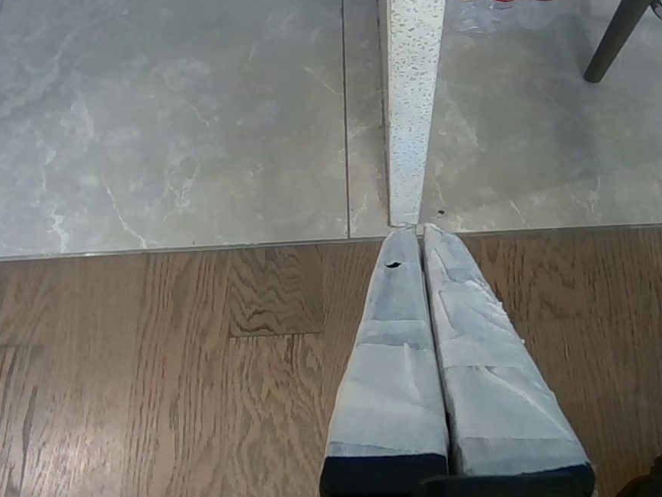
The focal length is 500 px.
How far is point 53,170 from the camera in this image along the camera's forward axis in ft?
2.657

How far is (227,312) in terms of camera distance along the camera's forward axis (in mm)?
697

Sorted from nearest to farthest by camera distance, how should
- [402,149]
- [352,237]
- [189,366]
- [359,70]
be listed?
[402,149] < [189,366] < [352,237] < [359,70]

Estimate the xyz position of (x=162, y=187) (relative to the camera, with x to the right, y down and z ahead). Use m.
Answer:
(-0.253, -0.091, 0.780)

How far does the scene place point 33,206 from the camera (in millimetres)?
790

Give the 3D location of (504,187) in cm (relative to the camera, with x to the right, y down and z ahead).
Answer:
(25.9, -9.1, 72.4)

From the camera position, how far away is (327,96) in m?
0.814

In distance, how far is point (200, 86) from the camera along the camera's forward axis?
2.772 feet

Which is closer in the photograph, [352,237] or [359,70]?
[352,237]

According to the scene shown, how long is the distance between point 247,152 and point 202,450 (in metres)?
0.434

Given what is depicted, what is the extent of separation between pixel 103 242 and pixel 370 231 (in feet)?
1.280

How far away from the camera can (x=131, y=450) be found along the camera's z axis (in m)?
0.645

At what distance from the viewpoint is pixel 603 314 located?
25.32 inches

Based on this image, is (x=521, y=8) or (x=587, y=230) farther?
(x=521, y=8)

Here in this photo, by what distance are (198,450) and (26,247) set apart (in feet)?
1.311

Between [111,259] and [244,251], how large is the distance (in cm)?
19.2

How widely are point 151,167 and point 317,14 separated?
38.7 cm

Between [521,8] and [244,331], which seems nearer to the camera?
[244,331]

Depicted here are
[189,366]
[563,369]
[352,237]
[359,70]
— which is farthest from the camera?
[359,70]

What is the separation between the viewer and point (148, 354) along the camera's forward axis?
686 millimetres

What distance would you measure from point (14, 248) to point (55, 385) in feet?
0.721

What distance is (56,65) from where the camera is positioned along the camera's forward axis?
0.888 metres

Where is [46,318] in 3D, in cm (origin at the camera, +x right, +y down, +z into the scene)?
(-39.3, 9.8, 72.2)
